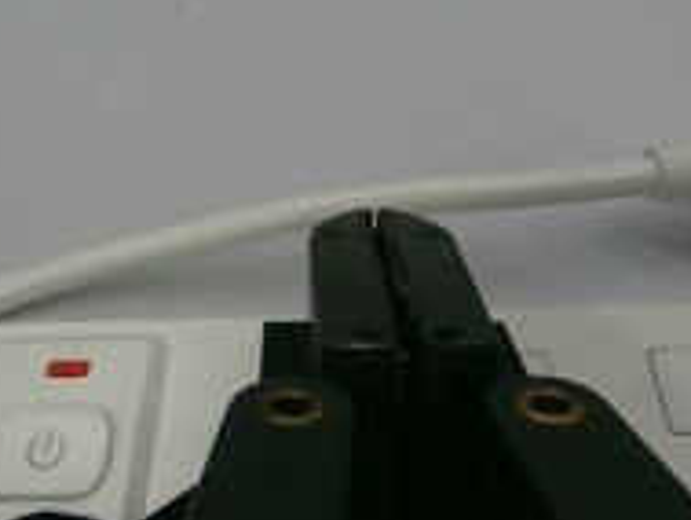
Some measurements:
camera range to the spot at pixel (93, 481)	11.0 centimetres
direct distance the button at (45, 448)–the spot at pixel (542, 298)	9.5 centimetres
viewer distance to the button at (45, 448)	11.3 centimetres
